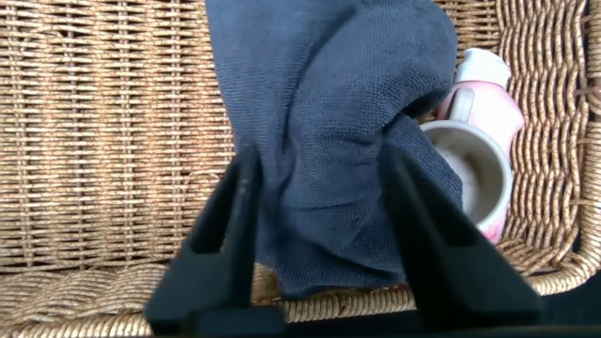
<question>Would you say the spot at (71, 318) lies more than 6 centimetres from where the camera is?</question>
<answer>Yes</answer>
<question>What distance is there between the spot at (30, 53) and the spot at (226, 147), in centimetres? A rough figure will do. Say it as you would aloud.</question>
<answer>Eleven centimetres</answer>
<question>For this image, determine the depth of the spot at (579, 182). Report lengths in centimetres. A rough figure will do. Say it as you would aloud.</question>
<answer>Fifteen centimetres</answer>
